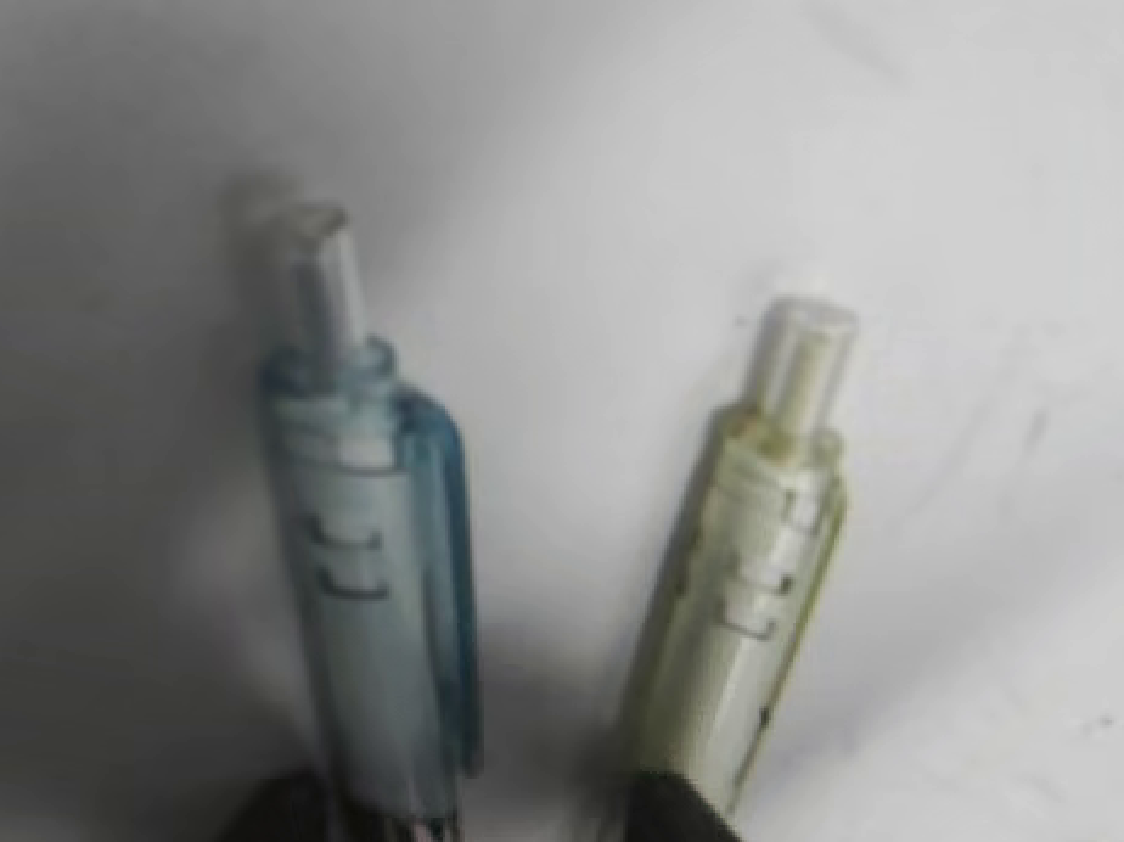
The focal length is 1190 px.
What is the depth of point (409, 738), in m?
0.10
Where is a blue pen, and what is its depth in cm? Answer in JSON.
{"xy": [378, 706], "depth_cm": 10.0}
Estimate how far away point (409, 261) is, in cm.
9.0
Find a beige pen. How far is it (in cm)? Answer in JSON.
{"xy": [738, 587], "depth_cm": 10.7}
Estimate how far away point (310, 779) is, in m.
0.11
